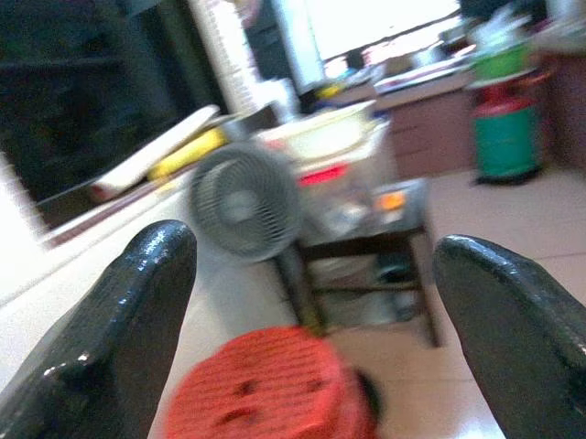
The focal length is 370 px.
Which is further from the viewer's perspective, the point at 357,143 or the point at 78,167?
the point at 357,143

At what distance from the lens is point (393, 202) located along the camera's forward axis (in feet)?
3.653

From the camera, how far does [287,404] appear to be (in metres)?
0.551

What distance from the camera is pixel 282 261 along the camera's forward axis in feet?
2.886

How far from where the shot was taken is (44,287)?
0.565 meters

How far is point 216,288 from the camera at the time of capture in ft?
2.957

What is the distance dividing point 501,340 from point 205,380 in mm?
666

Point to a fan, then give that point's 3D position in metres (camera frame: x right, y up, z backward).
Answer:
(244, 202), at (-0.101, 0.032, -0.752)

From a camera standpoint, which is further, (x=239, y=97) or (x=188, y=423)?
(x=239, y=97)

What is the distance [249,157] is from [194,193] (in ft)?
0.462

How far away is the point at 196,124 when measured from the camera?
959mm

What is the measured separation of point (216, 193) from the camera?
0.763 metres

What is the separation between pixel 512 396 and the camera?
0.241ft

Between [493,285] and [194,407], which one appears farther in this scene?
[194,407]

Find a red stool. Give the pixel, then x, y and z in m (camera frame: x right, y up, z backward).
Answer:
(265,389), at (-0.046, -0.273, -0.594)

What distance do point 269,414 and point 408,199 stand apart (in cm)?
78.4

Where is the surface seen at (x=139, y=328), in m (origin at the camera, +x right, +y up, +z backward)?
(-0.027, -0.019, -0.066)

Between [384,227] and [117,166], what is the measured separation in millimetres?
668

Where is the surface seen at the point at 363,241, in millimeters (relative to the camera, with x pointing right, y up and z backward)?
(181, -61, -984)
